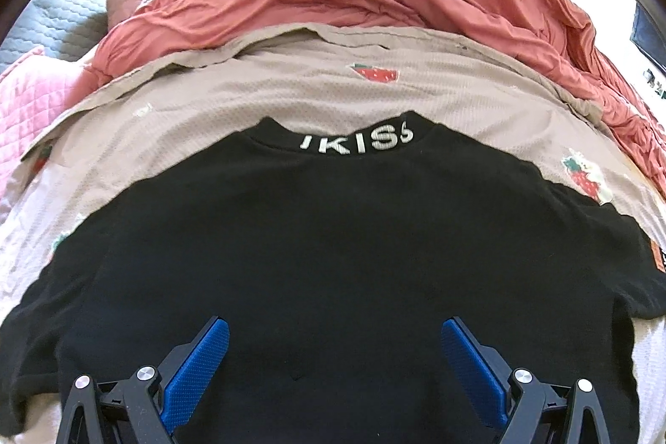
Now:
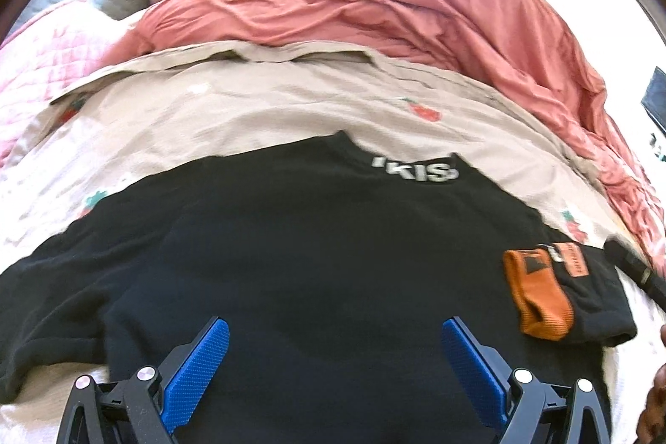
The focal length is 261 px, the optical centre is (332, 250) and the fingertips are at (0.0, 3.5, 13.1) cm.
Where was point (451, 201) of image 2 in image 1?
[404, 171]
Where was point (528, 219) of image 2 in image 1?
[521, 175]
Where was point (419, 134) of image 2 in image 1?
[369, 100]
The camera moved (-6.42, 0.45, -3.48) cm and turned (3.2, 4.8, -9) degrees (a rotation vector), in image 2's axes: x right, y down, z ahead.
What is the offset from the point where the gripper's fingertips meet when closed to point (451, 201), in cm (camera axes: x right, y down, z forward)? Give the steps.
Match in image 1: (404, 171)
Lens distortion: too large to triangulate
Depth ≈ 21.2 cm
Right of the camera ≈ 10.6 cm
Down from the camera ≈ -4.3 cm
From the fingertips = (right, down, depth) − fingertips = (10.6, -4.3, 21.2) − (0.0, 3.5, 13.1) = (10.6, -7.8, 8.1) cm
Between the fingers? no
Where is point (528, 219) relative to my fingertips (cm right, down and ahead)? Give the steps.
Match in image 1: (521, 175)
Lens distortion: too large to triangulate
Depth ≈ 21.8 cm
Right of the camera ≈ 20.7 cm
Down from the camera ≈ -3.2 cm
From the fingertips = (right, down, depth) − fingertips = (20.7, -3.2, 21.8) − (0.0, 3.5, 13.1) = (20.7, -6.7, 8.7) cm
Between the fingers? no
